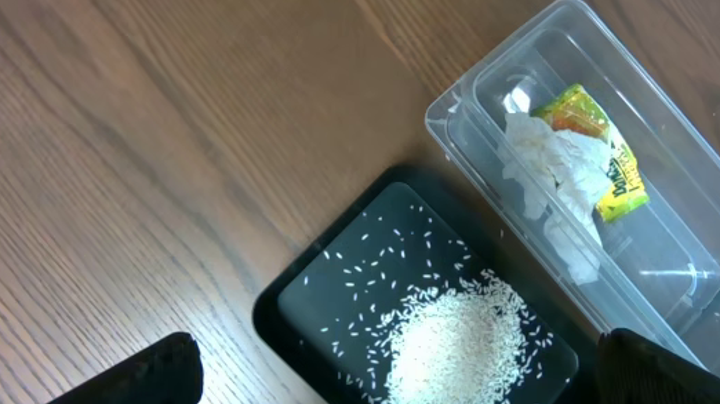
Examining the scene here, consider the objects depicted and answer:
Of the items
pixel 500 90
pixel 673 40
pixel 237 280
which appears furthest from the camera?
pixel 673 40

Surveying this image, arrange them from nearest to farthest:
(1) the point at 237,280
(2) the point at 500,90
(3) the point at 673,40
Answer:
(1) the point at 237,280
(2) the point at 500,90
(3) the point at 673,40

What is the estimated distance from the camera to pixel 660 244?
1.383 ft

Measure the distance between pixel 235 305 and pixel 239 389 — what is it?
70mm

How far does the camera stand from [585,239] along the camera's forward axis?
0.376 meters

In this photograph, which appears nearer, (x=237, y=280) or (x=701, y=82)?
(x=237, y=280)

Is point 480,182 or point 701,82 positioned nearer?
point 480,182

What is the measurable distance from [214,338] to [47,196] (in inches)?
7.24

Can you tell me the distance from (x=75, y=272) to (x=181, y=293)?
87 mm

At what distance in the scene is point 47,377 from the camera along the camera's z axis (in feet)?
1.243

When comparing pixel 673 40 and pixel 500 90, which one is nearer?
pixel 500 90

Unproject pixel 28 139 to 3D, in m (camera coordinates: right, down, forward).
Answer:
(-0.280, -0.053, 0.399)

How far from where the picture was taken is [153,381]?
81 millimetres

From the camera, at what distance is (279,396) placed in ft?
1.270

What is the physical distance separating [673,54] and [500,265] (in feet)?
1.006

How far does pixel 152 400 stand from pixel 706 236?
50.8 centimetres

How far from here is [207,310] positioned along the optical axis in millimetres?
392

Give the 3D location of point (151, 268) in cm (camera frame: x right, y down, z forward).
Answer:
(-17.6, 5.6, 39.3)

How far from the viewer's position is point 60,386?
0.378 meters

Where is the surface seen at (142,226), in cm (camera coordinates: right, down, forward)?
(-18.4, 2.1, 39.7)

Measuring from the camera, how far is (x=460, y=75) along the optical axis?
43.2cm

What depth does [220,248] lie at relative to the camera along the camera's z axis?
1.307 feet

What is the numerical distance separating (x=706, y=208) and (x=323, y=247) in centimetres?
36.9
